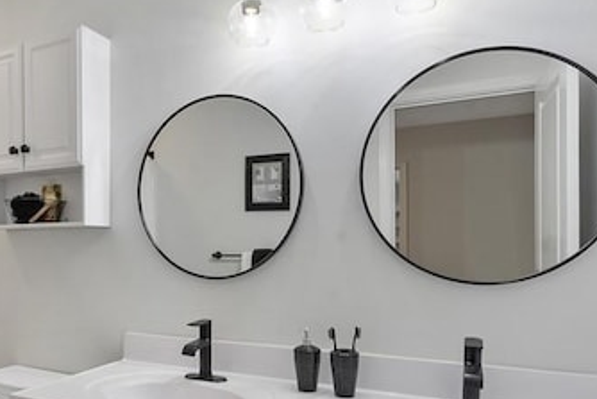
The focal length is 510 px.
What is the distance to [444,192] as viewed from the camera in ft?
5.20

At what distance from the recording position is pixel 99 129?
185 cm

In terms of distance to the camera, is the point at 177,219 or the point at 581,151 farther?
the point at 177,219

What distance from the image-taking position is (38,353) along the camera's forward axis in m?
1.94

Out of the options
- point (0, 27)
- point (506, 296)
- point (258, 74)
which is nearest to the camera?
point (506, 296)

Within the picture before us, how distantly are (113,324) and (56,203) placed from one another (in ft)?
1.75

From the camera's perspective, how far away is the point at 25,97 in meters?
1.83

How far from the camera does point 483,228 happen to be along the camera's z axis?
1.54 metres

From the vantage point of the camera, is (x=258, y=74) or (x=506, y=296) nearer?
(x=506, y=296)

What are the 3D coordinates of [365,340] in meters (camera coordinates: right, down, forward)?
(0.19, 0.43, 1.58)

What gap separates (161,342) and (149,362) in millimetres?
89

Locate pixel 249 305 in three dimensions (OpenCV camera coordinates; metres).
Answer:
(-0.17, 0.35, 1.69)

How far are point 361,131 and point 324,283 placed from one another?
476mm

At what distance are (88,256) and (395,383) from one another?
47.6 inches

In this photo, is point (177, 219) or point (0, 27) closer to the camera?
point (177, 219)

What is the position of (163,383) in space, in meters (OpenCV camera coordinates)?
(-0.43, 0.59, 1.55)

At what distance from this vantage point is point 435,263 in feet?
5.06

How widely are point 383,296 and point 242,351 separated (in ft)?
1.58

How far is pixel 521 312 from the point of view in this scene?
1.48 metres

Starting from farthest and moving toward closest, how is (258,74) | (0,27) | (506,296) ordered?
(0,27) > (258,74) > (506,296)

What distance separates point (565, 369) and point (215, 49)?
141 centimetres

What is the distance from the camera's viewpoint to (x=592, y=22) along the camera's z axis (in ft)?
4.96

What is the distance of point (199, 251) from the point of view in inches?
69.2
